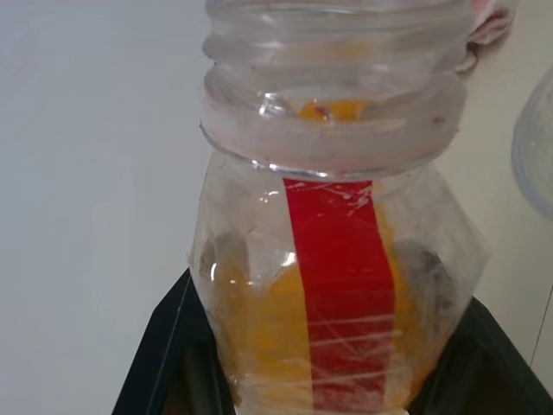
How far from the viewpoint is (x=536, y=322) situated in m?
0.23

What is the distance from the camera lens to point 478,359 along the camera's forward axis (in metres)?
0.06

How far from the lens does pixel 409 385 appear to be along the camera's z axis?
0.218 feet

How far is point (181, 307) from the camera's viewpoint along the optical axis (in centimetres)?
6.7

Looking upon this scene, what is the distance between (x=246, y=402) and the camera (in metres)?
0.07

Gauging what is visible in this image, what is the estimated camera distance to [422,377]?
0.07 metres

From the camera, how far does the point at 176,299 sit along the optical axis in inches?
2.79

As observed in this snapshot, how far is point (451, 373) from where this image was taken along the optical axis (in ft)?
0.22

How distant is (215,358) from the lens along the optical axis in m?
0.06
